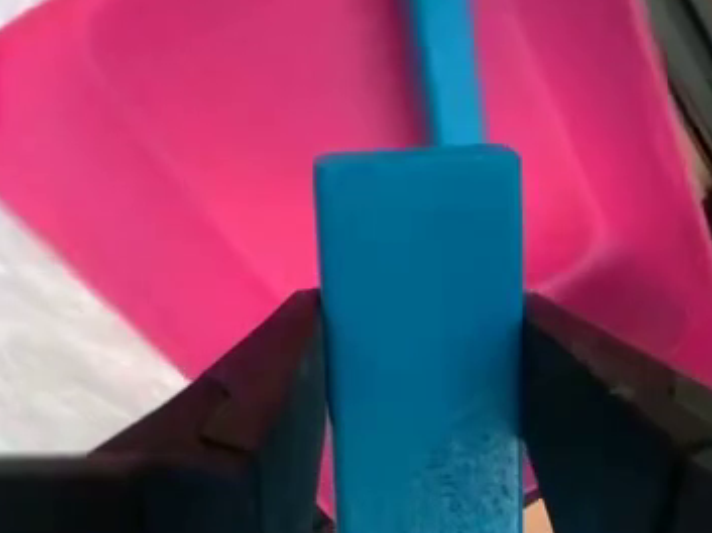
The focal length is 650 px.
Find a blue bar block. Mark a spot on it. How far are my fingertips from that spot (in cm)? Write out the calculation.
Where the fingertips would meet: pixel (409, 328), depth ≈ 10.9 cm
Blue bar block: pixel (418, 206), depth ≈ 9.0 cm
Forward = object depth − fingertip depth = 9.0 − 10.9 = -1.9 cm
Right of the fingertips ≈ -0.1 cm
Down from the fingertips ≈ -2.0 cm
Distance = √(forward² + right² + down²) = √((-1.9)² + (-0.1)² + (-2.0)²) = 2.8 cm
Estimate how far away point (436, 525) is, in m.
0.10
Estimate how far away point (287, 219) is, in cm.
21.1
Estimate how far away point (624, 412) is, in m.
0.07
